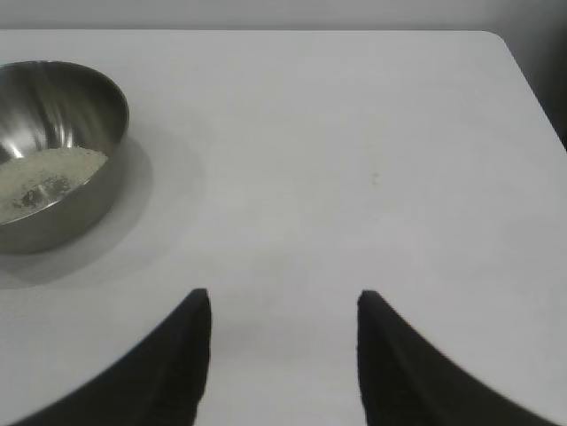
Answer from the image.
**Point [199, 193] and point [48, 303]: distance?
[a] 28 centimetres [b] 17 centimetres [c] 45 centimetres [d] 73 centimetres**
[b]

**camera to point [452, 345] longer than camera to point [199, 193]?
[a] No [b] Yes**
[a]

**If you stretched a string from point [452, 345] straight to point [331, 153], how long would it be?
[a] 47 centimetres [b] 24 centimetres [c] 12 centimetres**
[b]

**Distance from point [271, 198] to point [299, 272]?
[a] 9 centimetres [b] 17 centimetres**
[a]

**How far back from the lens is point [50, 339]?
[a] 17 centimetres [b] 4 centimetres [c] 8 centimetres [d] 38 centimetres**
[d]

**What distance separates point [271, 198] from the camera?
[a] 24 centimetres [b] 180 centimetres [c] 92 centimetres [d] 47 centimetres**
[d]

